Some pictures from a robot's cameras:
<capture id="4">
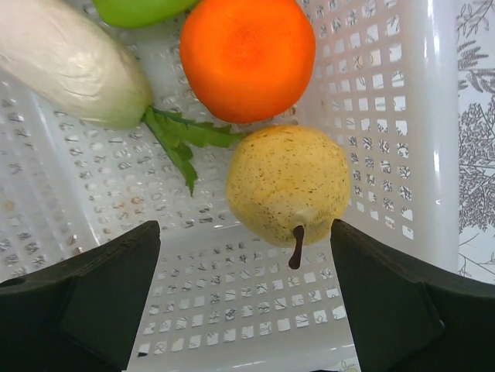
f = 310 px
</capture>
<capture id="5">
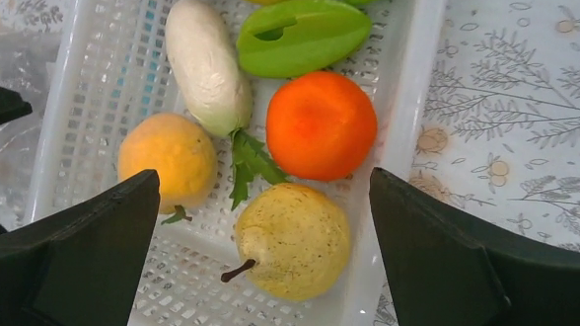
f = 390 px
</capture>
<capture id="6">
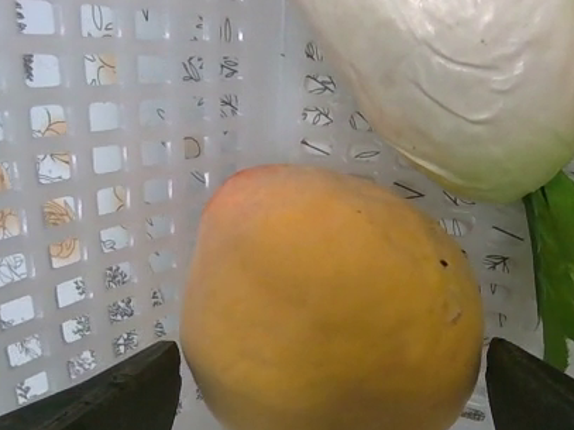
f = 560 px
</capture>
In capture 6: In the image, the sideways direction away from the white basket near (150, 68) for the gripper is right.
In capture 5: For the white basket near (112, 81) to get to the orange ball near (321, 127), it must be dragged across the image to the right.
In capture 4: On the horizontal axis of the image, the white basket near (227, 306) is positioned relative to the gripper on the left.
